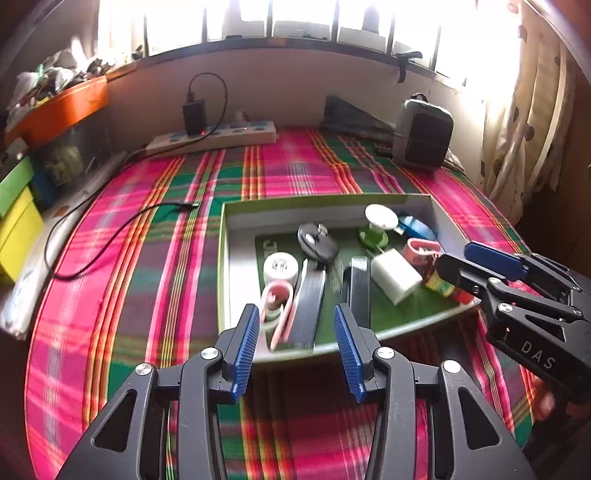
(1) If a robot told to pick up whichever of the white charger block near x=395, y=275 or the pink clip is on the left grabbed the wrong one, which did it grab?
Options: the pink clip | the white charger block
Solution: the white charger block
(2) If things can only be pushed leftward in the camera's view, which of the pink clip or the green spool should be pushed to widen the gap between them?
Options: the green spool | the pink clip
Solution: the pink clip
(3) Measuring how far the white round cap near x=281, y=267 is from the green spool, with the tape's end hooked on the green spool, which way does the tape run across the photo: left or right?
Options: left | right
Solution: left
